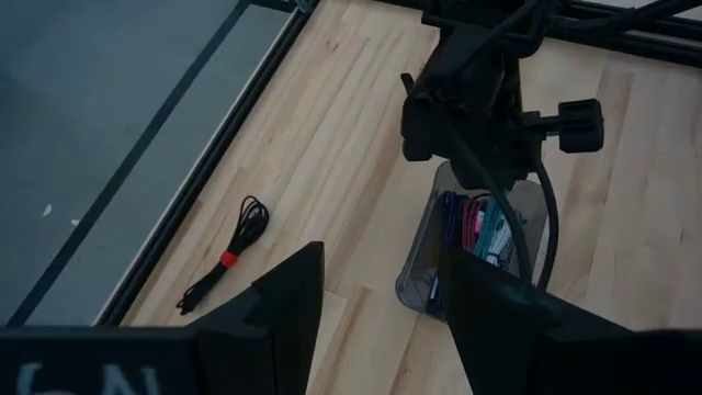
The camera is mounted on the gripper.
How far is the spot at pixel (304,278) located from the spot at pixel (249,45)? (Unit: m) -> about 2.111 metres
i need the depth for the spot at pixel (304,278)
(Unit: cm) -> about 7.9 centimetres
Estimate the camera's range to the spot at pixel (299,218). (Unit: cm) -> about 54.2 centimetres
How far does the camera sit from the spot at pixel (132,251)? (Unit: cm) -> about 154.7 centimetres
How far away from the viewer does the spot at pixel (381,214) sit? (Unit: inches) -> about 20.8 inches
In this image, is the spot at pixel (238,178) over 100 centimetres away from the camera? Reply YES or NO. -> NO
